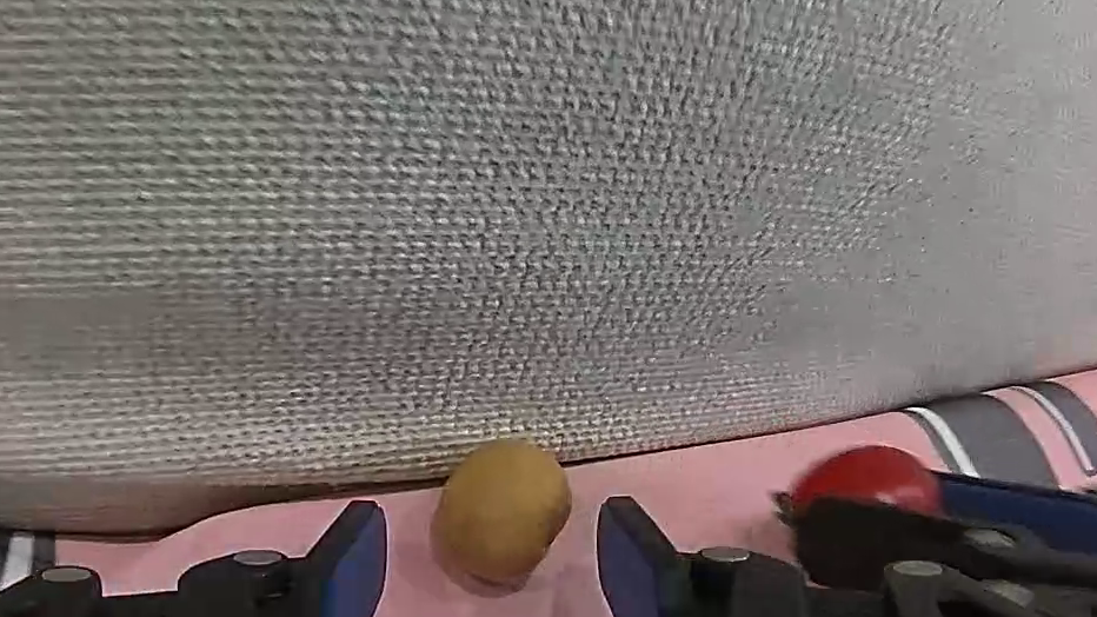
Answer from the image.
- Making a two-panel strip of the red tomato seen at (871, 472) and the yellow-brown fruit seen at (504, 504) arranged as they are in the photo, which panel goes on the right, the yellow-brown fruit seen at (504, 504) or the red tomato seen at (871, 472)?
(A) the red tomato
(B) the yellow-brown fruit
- (A) the red tomato
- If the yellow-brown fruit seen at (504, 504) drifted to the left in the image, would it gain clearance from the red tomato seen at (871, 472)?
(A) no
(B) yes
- (B) yes
